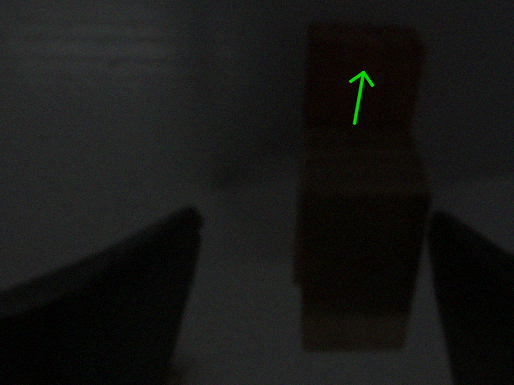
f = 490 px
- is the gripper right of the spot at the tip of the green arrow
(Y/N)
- N
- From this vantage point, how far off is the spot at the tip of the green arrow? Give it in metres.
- 0.124m
